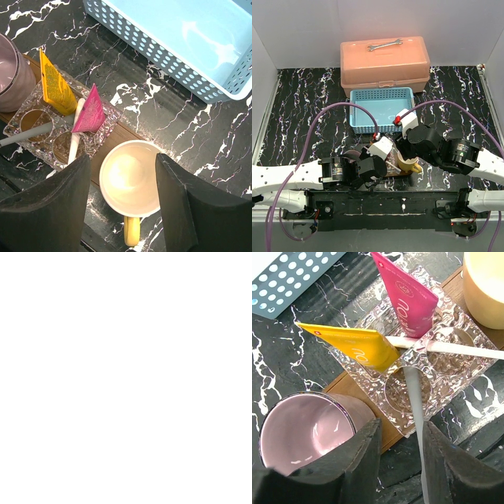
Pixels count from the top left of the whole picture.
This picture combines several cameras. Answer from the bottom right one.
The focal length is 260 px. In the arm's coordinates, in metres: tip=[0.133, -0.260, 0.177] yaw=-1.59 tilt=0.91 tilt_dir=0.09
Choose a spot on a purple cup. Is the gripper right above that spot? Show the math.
Purple cup: pixel (307, 434)
Going straight down, the gripper lands at: (411, 419)
Gap right in the picture ≈ -0.122 m
Gap up in the picture ≈ -0.021 m
Picture right, in the arm's axes = (cos(yaw), sin(yaw)) = (cos(-1.59), sin(-1.59)) = (-0.019, -1.000)
Picture up, in the arm's axes = (-sin(yaw), cos(yaw)) = (1.000, -0.019)
Move = gap right · picture right + gap up · picture up = -0.122 · (-0.019, -1.000) + (-0.021) · (1.000, -0.019) = (-0.019, 0.122) m
Goal = tip + move = (0.133, -0.260) + (-0.019, 0.122) = (0.114, -0.138) m
Length of the move = √((-0.019)² + 0.122²) = 0.123 m
Lined up (within 0.02 m)? 0.123 ≥ 0.02, so no
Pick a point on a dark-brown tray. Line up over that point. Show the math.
Dark-brown tray: pixel (344, 385)
Going straight down, the gripper lands at: (411, 419)
Gap right in the picture ≈ -0.087 m
Gap up in the picture ≈ 0.033 m
Picture right, in the arm's axes = (cos(yaw), sin(yaw)) = (cos(-1.59), sin(-1.59)) = (-0.019, -1.000)
Picture up, in the arm's axes = (-sin(yaw), cos(yaw)) = (1.000, -0.019)
Move = gap right · picture right + gap up · picture up = -0.087 · (-0.019, -1.000) + 0.033 · (1.000, -0.019) = (0.035, 0.086) m
Goal = tip + move = (0.133, -0.260) + (0.035, 0.086) = (0.168, -0.174) m
Length of the move = √(0.035² + 0.086²) = 0.093 m
Lined up already (within 0.02 m)? 0.093 ≥ 0.02, so no
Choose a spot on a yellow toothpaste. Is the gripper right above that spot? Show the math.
Yellow toothpaste: pixel (354, 346)
Going straight down, the gripper lands at: (411, 419)
Gap right in the picture ≈ -0.029 m
Gap up in the picture ≈ 0.048 m
Picture right, in the arm's axes = (cos(yaw), sin(yaw)) = (cos(-1.59), sin(-1.59)) = (-0.019, -1.000)
Picture up, in the arm's axes = (-sin(yaw), cos(yaw)) = (1.000, -0.019)
Move = gap right · picture right + gap up · picture up = -0.029 · (-0.019, -1.000) + 0.048 · (1.000, -0.019) = (0.049, 0.028) m
Goal = tip + move = (0.133, -0.260) + (0.049, 0.028) = (0.182, -0.232) m
Length of the move = √(0.049² + 0.028²) = 0.056 m
Lined up (within 0.02 m)? 0.056 ≥ 0.02, so no
